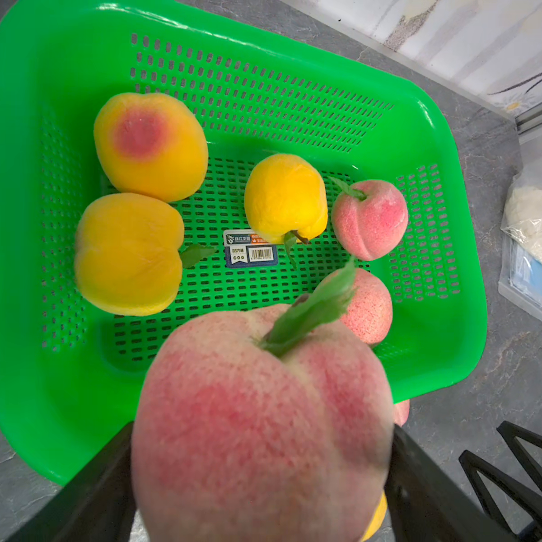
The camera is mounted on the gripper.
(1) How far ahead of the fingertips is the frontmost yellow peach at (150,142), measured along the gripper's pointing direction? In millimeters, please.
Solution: The frontmost yellow peach at (150,142) is 148 mm ahead.
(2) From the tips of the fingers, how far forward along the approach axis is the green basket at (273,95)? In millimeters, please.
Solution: That'd be 235 mm.
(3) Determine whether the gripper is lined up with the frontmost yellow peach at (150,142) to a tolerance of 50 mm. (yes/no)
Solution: no
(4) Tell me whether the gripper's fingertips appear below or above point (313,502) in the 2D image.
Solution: The gripper's fingertips appear above point (313,502) in the 2D image.
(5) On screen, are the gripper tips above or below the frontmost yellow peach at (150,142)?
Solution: In the image, the gripper tips are below the frontmost yellow peach at (150,142).
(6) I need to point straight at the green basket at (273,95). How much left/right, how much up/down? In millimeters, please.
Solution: Go 14 mm to the right and 95 mm up.
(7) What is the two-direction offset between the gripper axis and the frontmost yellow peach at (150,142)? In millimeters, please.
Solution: To line the gripper up with the frontmost yellow peach at (150,142) in its own frame, it should move 70 mm to the left and 68 mm up.
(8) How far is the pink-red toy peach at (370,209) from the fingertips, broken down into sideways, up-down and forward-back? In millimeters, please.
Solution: Go 109 mm to the right, 3 mm up and 223 mm forward.
